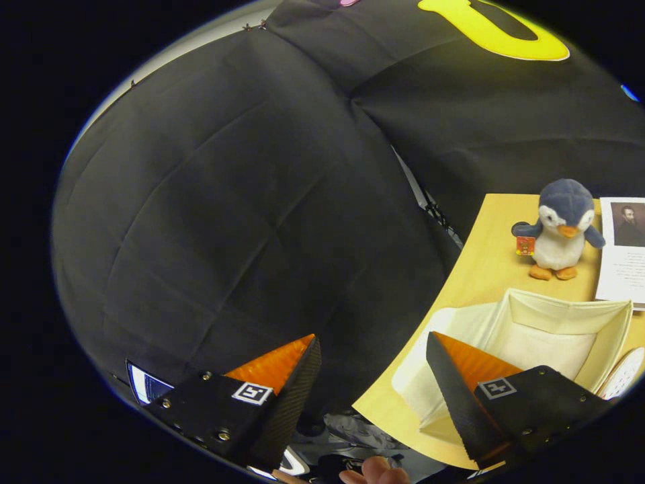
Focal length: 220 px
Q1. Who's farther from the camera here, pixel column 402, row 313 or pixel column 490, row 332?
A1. Pixel column 402, row 313 is further away.

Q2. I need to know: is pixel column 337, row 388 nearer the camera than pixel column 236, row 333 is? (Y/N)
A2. N

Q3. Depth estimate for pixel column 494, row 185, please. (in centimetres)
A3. That's 54 centimeters.

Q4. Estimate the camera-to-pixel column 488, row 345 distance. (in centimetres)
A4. Roughly 19 centimeters from the viewpoint.

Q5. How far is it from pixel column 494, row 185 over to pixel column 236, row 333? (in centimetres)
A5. That's roughly 105 centimeters.

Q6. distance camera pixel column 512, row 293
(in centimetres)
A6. Its depth is about 20 centimeters.

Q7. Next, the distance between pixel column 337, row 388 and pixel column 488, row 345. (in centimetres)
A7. 96 centimeters or so.

